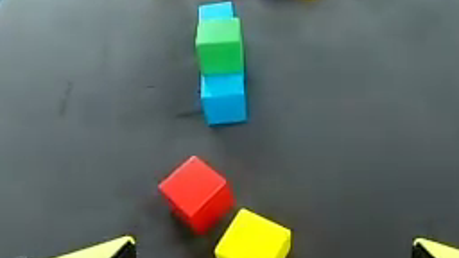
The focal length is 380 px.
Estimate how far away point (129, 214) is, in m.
0.235
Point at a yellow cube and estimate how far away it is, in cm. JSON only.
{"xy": [251, 249], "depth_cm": 19.1}
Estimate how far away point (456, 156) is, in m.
0.254
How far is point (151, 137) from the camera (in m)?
0.278
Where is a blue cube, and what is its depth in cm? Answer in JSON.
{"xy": [221, 90], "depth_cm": 26.5}
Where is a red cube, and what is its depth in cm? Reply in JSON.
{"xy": [196, 192], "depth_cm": 21.5}
